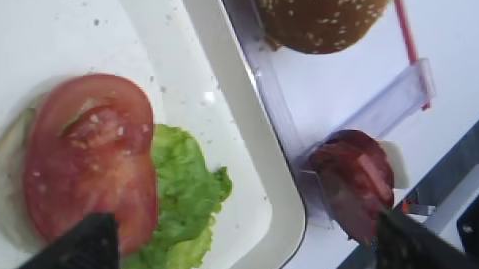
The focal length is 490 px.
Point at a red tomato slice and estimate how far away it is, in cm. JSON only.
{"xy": [88, 163], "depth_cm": 23.3}
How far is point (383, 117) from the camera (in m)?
0.40
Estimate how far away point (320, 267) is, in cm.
37.9
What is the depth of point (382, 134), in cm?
40.2
